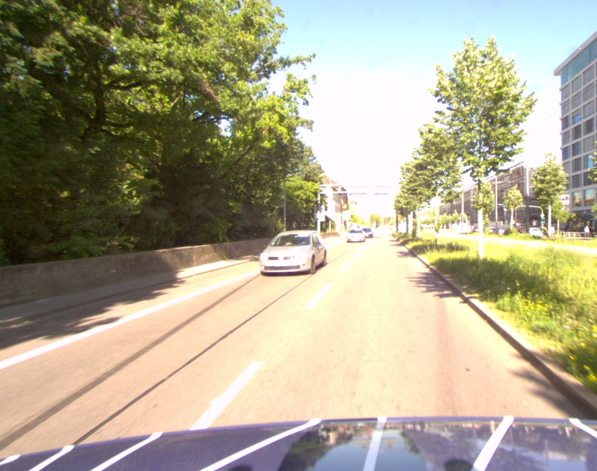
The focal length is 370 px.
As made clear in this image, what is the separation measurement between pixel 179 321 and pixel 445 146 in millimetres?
8956

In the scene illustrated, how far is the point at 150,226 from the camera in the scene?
14598 millimetres

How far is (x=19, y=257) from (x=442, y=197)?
1853 centimetres

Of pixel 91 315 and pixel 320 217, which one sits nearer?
pixel 91 315

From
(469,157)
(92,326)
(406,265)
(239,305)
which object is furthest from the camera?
(406,265)

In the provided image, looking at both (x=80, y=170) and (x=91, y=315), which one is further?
(x=80, y=170)

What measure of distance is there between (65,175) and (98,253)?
207 cm

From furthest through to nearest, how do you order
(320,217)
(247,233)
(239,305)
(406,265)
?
(320,217)
(247,233)
(406,265)
(239,305)

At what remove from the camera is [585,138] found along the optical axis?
190ft

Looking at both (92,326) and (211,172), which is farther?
(211,172)

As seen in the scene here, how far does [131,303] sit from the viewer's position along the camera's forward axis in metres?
9.97

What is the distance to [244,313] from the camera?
26.0 feet

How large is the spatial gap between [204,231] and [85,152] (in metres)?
8.11

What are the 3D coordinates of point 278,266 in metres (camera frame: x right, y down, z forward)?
(-0.45, 1.00, 12.36)

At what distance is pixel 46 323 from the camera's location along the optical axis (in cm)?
851

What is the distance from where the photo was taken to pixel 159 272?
13832mm

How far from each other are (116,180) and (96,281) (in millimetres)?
3401

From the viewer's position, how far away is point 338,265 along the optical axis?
16.0 metres

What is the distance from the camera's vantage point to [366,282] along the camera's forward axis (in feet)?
36.0

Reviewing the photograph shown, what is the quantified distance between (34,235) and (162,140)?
785 centimetres

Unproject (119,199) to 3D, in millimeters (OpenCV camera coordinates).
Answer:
(-5035, -1073, 12605)

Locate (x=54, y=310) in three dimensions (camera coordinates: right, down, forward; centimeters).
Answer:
(-485, 156, 922)

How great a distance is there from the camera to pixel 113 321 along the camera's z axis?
324 inches
